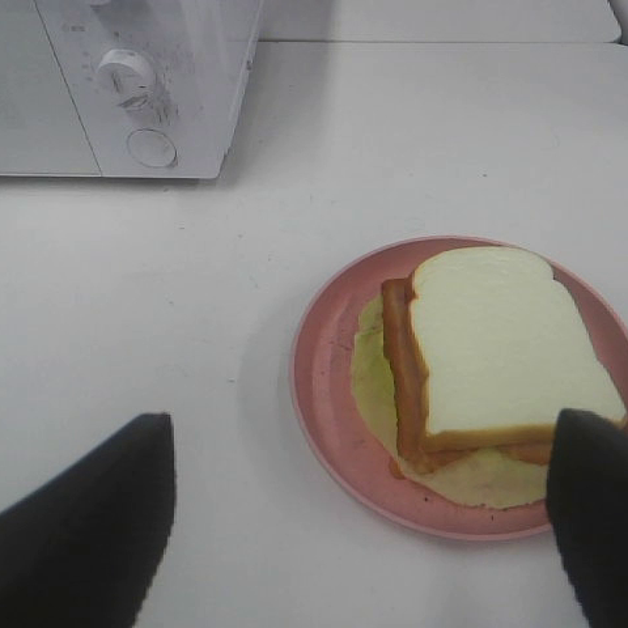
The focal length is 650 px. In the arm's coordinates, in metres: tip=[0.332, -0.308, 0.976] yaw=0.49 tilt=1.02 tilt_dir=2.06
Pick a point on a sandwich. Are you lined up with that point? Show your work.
Sandwich: at (499, 351)
Going straight down, the gripper lands: below the picture
Error right in the picture ≈ 0.082 m
Error up in the picture ≈ 0.145 m
Picture right, in the arm's axes = (cos(yaw), sin(yaw)) = (cos(0.49), sin(0.49)) = (0.882, 0.471)
Picture up, in the arm's axes = (-sin(yaw), cos(yaw)) = (-0.471, 0.882)
Move = error right × picture right + error up × picture up = 0.082 × (0.882, 0.471) + 0.145 × (-0.471, 0.882) = (0.004, 0.167) m
New position = tip + move = (0.332, -0.308) + (0.004, 0.167) = (0.336, -0.141) m
Distance to move = √(0.004² + 0.167²) = 0.167 m
Lined up (within 0.02 m)? 0.167 ≥ 0.02, so no
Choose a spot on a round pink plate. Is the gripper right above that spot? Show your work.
Round pink plate: at (323, 380)
Going straight down, the gripper lands: below the picture
Error right in the picture ≈ -0.018 m
Error up in the picture ≈ 0.150 m
Picture right, in the arm's axes = (cos(yaw), sin(yaw)) = (cos(0.49), sin(0.49)) = (0.882, 0.471)
Picture up, in the arm's axes = (-sin(yaw), cos(yaw)) = (-0.471, 0.882)
Move = error right × picture right + error up × picture up = -0.018 × (0.882, 0.471) + 0.150 × (-0.471, 0.882) = (-0.087, 0.124) m
New position = tip + move = (0.332, -0.308) + (-0.087, 0.124) = (0.245, -0.184) m
Distance to move = √((-0.087)² + 0.124²) = 0.151 m
Lined up (within 0.02 m)? 0.151 ≥ 0.02, so no
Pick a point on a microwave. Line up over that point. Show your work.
Microwave: at (140, 80)
Going straight down, the gripper lands: below the picture
Error right in the picture ≈ -0.140 m
Error up in the picture ≈ 0.330 m
Picture right, in the arm's axes = (cos(yaw), sin(yaw)) = (cos(0.49), sin(0.49)) = (0.882, 0.471)
Picture up, in the arm's axes = (-sin(yaw), cos(yaw)) = (-0.471, 0.882)
Move = error right × picture right + error up × picture up = -0.140 × (0.882, 0.471) + 0.330 × (-0.471, 0.882) = (-0.279, 0.225) m
New position = tip + move = (0.332, -0.308) + (-0.279, 0.225) = (0.053, -0.083) m
Distance to move = √((-0.279)² + 0.225²) = 0.358 m
Lined up before the move (within 0.02 m)? 0.358 ≥ 0.02, so no
